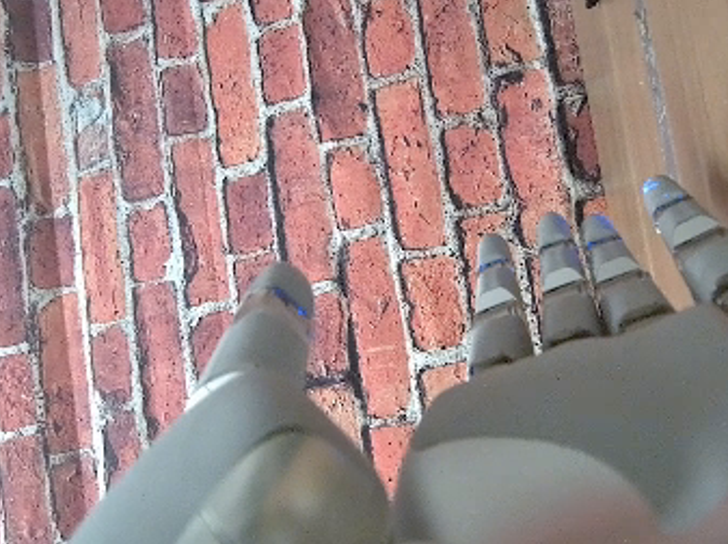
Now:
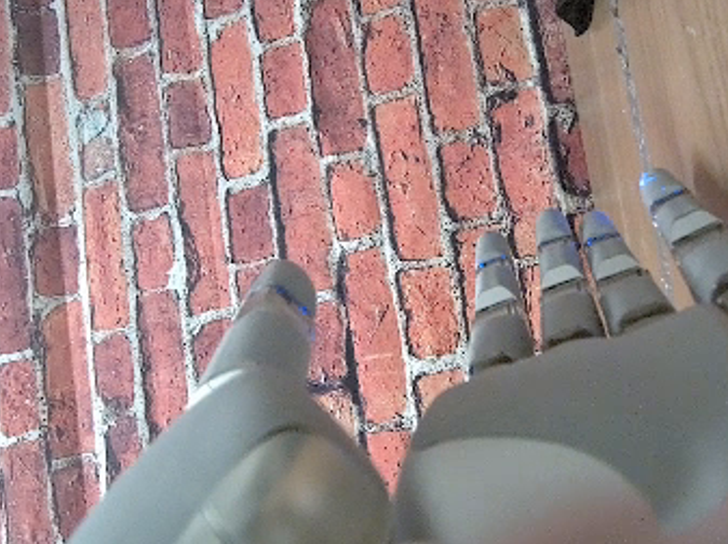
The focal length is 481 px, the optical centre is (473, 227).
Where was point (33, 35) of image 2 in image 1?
[25, 21]
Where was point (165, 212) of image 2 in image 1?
[161, 202]
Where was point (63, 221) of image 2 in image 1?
[58, 212]
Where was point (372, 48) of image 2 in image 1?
[373, 30]
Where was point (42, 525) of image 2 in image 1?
[40, 521]
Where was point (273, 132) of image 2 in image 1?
[271, 118]
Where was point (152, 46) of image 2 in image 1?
[146, 31]
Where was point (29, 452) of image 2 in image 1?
[26, 447]
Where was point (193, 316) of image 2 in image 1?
[191, 308]
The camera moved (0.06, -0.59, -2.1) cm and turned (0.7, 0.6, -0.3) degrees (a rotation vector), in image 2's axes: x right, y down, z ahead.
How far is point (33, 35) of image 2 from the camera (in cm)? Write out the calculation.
In image 1: (25, 21)
Lens distortion: small, but non-square pixels can throw off triangulation
Estimated depth ≈ 66.4 cm
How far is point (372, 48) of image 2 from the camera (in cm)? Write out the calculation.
In image 1: (373, 30)
Lens distortion: small, but non-square pixels can throw off triangulation
Estimated depth ≈ 58.6 cm
